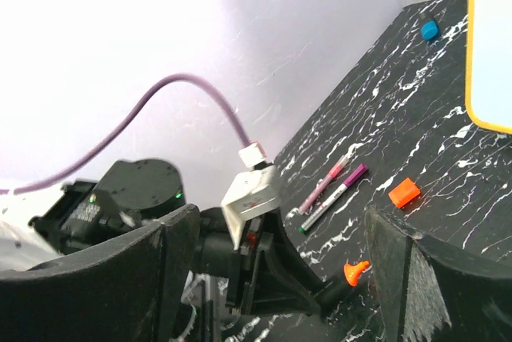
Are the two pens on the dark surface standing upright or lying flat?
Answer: They are lying flat on the surface.
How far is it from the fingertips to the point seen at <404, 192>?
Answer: 24.4 centimetres
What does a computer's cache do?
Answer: It keeps recently or often used data close at hand so it can be reached faster.
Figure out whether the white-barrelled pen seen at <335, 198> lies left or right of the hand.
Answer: right
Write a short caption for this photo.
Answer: Robot gripper over a black marbled surface
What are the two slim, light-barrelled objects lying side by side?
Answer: They look like pens or markers.
